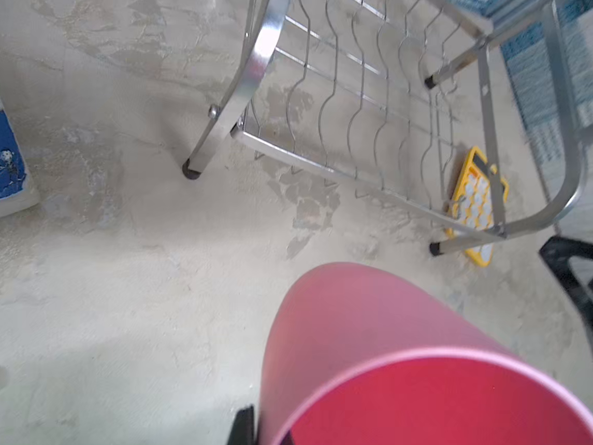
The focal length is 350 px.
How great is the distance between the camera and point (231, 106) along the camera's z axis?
20.9cm

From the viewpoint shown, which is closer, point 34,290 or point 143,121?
point 34,290

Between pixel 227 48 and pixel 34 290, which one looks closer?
pixel 34 290

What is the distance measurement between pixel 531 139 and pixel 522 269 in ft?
0.928

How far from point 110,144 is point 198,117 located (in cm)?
8.0

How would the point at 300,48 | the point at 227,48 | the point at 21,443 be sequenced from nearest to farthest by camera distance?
the point at 21,443, the point at 227,48, the point at 300,48

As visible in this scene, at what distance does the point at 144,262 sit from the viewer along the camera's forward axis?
250 millimetres

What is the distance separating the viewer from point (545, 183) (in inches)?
27.48

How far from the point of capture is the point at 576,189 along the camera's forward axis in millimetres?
336

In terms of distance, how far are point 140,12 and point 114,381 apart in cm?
28.3

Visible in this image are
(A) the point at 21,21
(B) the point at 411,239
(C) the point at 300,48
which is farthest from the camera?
(B) the point at 411,239

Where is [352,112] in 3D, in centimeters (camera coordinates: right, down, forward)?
(6.2, -12.1, 42.1)

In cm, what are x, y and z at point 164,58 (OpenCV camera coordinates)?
(-11.8, -13.5, 29.7)

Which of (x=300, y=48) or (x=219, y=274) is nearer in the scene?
(x=219, y=274)

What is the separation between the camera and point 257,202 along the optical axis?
0.319 m

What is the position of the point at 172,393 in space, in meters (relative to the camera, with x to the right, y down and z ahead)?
(-0.091, 0.116, 0.241)

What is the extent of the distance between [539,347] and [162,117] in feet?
1.872

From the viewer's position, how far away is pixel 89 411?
21.0 cm

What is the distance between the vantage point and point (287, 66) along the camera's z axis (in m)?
0.379

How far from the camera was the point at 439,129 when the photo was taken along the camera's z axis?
51.3 cm

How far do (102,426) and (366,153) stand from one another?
1.159ft

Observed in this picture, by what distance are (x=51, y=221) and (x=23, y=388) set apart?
10.0 cm

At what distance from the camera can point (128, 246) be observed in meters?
0.246
